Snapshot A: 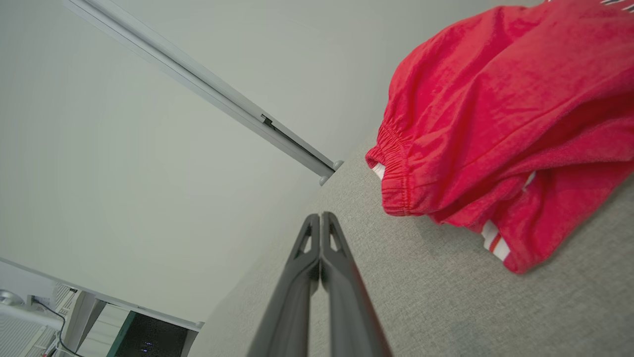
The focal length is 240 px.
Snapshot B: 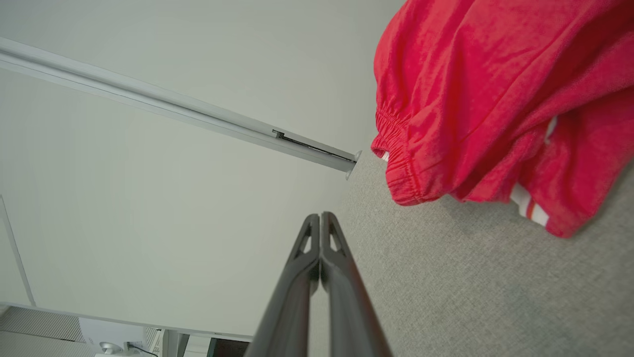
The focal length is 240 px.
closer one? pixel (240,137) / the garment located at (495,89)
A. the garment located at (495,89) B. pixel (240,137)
A. the garment located at (495,89)
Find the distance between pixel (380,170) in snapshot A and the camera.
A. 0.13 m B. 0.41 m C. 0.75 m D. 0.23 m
D. 0.23 m
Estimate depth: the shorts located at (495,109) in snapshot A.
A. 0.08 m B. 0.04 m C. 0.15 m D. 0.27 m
C. 0.15 m
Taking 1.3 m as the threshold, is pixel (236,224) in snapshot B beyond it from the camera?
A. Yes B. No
B. No
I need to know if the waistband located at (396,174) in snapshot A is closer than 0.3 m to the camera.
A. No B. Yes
B. Yes
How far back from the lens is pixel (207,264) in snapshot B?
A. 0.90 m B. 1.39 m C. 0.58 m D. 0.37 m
A. 0.90 m
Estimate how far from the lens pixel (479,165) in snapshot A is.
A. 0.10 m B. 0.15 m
B. 0.15 m
